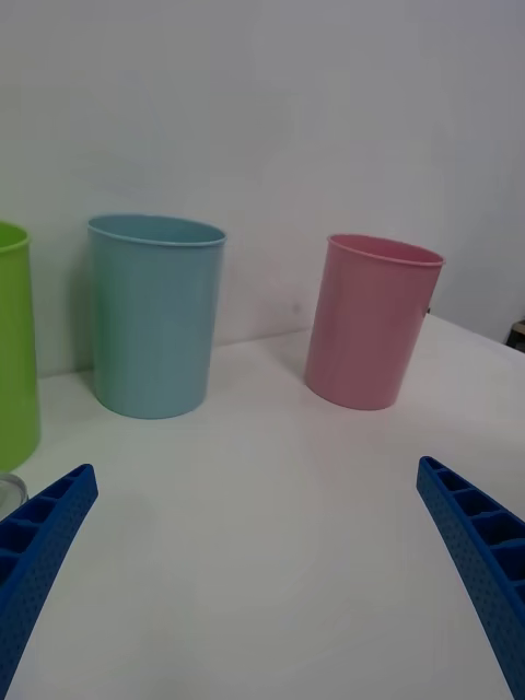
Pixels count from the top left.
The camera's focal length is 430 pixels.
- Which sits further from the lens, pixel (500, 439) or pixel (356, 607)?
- Pixel (500, 439)
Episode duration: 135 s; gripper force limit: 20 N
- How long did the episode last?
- 135 seconds
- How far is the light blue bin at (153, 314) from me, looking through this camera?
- About 478mm
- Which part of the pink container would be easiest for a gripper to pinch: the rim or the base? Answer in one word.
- Rim
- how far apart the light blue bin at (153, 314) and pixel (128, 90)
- About 268mm
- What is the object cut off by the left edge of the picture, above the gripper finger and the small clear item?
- It is a lime green bin or cup-shaped container.
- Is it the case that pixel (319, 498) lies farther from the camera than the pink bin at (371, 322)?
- No
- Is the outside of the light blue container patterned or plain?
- It is plain, with no pattern on it.
